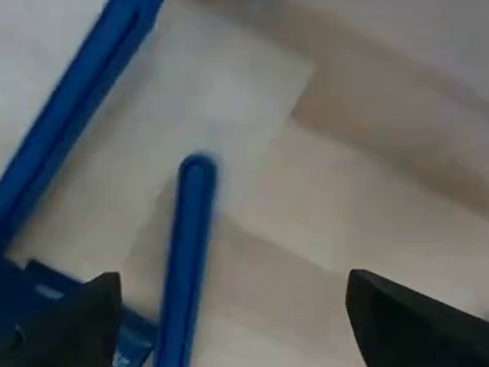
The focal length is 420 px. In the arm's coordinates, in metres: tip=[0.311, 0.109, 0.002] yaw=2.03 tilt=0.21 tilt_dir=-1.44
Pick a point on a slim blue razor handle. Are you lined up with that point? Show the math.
Slim blue razor handle: at (179, 303)
Where the gripper would land: (249, 275)
Gap right in the image: about -0.018 m
Gap up in the image: about -0.005 m
Image right, in the arm's axes = (cos(yaw), sin(yaw)) = (cos(2.03), sin(2.03)) = (-0.443, 0.896)
Image up, in the arm's axes = (-sin(yaw), cos(yaw)) = (-0.896, -0.443)
Move = gap right * image right + gap up * image up = -0.018 * (-0.443, 0.896) + (-0.005) * (-0.896, -0.443) = (0.012, -0.014) m
New position = tip + move = (0.311, 0.109) + (0.012, -0.014) = (0.323, 0.095) m
Length of the move = sqrt(0.012^2 + (-0.014)^2) = 0.018 m
Lined up (within 0.02 m)? 0.018 < 0.02, so yes
